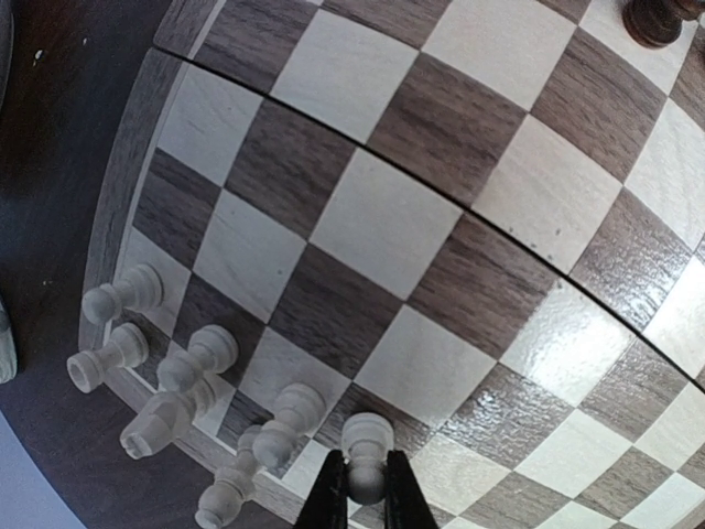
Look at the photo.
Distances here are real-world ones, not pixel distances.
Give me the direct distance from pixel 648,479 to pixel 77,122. ~0.294 meters
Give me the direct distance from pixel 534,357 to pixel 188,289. ~0.108 meters
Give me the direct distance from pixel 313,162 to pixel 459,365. ~0.067 meters
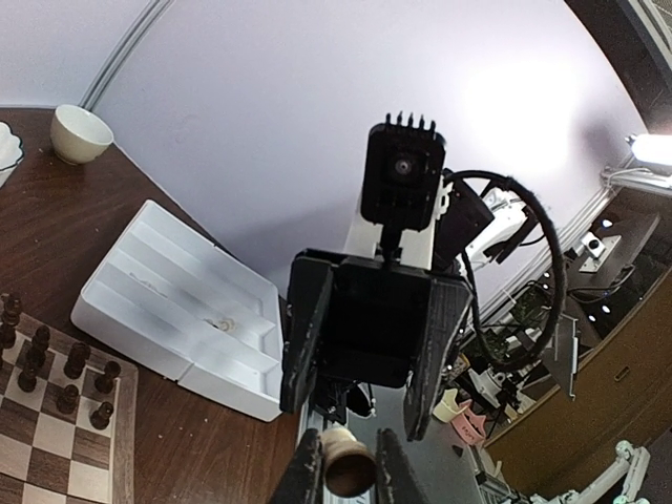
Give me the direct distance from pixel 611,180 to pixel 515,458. ~2.589 meters
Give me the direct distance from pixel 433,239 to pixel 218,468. ~0.296 meters
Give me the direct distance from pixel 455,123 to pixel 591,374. ~2.663 meters
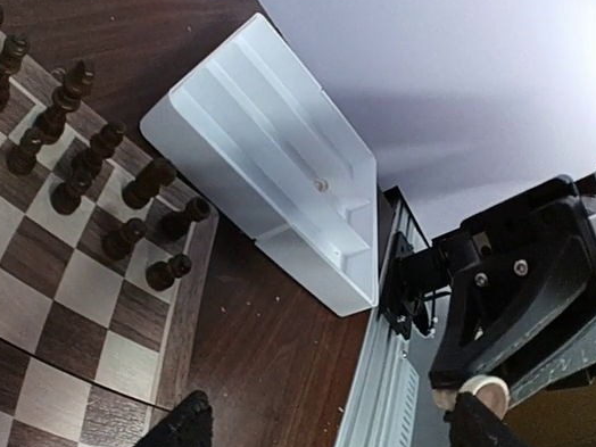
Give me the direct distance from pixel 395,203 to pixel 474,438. ~0.648 meters
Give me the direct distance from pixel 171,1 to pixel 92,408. ~0.393 meters
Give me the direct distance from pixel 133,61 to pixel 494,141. ~0.587 meters
